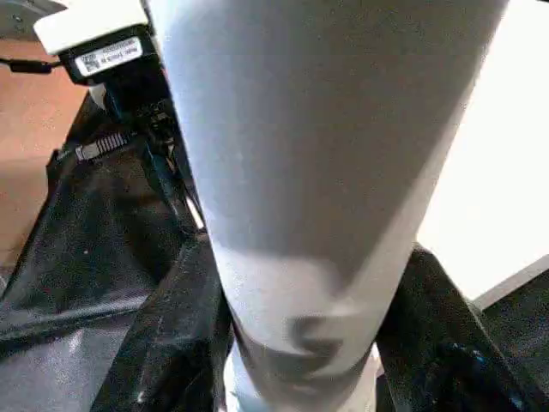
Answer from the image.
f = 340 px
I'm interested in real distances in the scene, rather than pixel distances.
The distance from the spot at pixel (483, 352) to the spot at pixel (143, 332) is 0.06 meters.
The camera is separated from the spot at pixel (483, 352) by 0.06 meters.
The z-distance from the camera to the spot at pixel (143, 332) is 0.06 meters.
